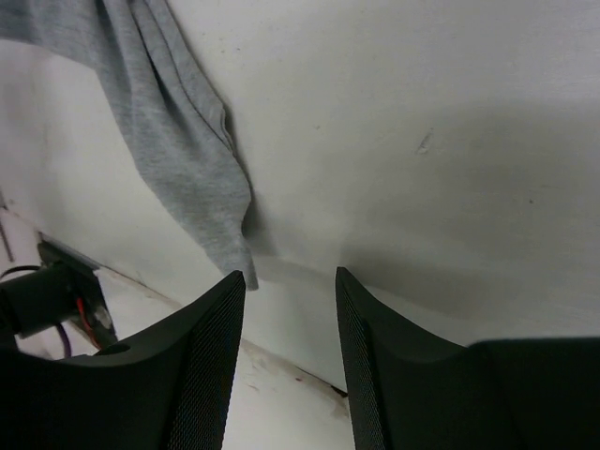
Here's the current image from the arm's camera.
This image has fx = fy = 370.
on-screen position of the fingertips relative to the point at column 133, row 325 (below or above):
Above.
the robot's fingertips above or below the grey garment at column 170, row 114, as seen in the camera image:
Below.
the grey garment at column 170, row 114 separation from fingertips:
9.9 cm.
